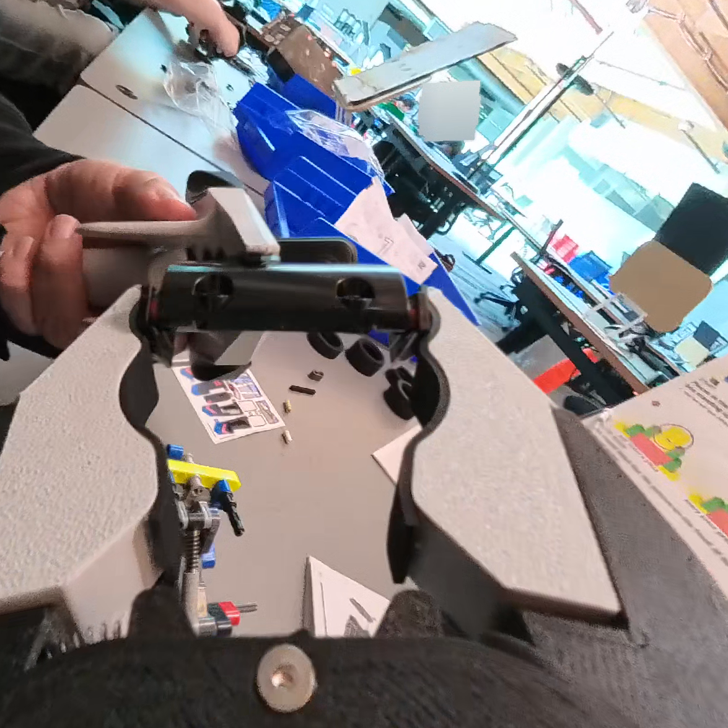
Prompt: distance from the yellow-and-blue brick assembly @ x=201, y=501 to the surface at x=241, y=607 (inches)? Return JSON.
Response: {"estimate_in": 3.2}

Prompt: Tell me how far into the scene the surface at x=111, y=580 sits, measured from the camera. I need it in inches. Return JSON.
Response: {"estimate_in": 2.5}

Prompt: Report the depth value at the surface at x=656, y=483. I need it in inches. Return JSON.
Response: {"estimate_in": 19.7}

Prompt: Which one is more in the foreground, the yellow-and-blue brick assembly @ x=201, y=501 or the black beam @ x=279, y=302? Return JSON.
Response: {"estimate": "black beam"}

